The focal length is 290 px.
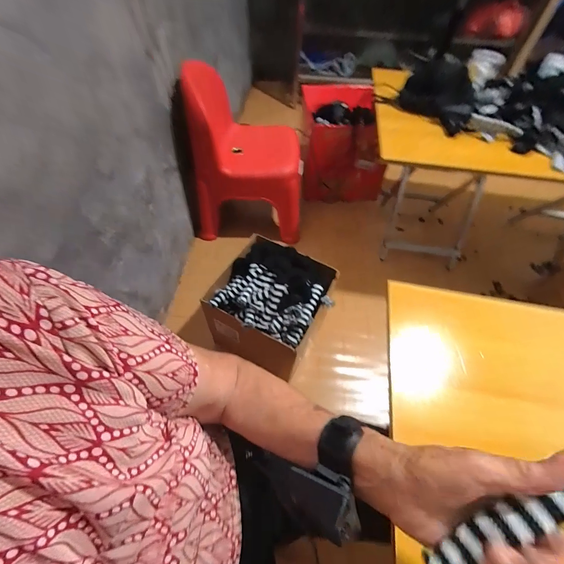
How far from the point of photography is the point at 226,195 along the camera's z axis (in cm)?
107.3

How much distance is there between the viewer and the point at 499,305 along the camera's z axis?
0.480 meters

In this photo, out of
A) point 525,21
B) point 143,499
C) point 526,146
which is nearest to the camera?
point 143,499

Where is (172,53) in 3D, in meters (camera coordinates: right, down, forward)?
(-0.339, -0.705, 0.878)

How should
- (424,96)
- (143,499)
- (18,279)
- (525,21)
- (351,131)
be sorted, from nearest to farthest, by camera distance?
1. (18,279)
2. (143,499)
3. (424,96)
4. (351,131)
5. (525,21)

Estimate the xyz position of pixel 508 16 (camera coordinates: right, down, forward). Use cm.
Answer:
(123.1, -144.8, 156.5)

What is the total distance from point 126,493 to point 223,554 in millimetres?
156

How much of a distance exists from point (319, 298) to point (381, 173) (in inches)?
30.79

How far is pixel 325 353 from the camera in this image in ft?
3.153

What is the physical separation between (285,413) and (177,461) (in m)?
0.110

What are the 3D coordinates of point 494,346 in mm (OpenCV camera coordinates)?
(348, 105, 484)

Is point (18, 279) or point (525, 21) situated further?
point (525, 21)

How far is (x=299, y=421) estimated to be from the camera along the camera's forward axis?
0.983 feet

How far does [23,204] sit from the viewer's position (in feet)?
1.419

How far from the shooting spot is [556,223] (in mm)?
1257

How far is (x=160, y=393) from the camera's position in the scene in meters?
0.254

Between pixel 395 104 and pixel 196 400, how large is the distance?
99.6cm

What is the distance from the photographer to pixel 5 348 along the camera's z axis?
16.6cm

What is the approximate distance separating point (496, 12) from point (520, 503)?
2.332 meters

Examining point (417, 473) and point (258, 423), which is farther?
point (258, 423)

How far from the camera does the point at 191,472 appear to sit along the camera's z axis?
10.59 inches

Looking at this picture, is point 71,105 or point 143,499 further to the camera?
point 71,105

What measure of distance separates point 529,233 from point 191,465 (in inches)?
64.82
